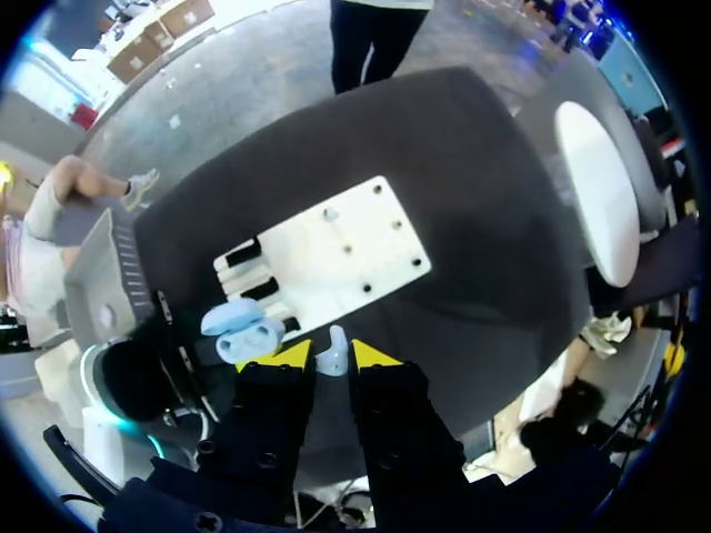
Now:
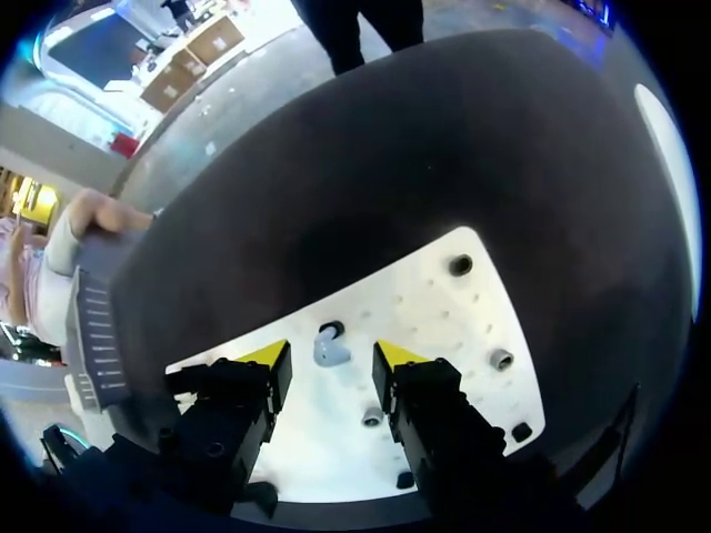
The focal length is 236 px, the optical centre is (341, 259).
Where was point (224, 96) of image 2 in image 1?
[190, 71]
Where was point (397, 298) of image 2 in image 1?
[353, 200]
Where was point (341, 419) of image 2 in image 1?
[333, 253]
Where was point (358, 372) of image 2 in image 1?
[339, 229]
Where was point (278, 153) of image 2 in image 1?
[297, 140]
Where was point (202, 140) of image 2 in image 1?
[166, 113]
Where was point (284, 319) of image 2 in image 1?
[306, 211]
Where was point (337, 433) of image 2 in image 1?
[331, 262]
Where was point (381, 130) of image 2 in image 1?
[349, 135]
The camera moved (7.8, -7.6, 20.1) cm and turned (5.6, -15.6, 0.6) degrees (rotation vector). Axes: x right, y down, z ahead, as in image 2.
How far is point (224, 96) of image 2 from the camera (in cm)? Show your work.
Same point in image 1: (190, 71)
Lens distortion: too large to triangulate
Estimated depth ~ 152.0 cm
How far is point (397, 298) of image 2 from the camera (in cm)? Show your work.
Same point in image 1: (353, 200)
Lens distortion: small
Corrected for the turn = (353, 200) rotated by (-5.6, 15.6, -0.6) degrees = (419, 221)
Parallax in y = 221 - 298 = -77 px
Pixels from centre = 221 - 259 = -38 px
Depth = (focal length * move down - pixels from centre * move ahead) / parallax = (236 * (-7.6) - (-38) * 20.1) / (-77) = (-1793.6 - (-763.8)) / (-77) = -1029.8 / (-77) = 13.4 cm
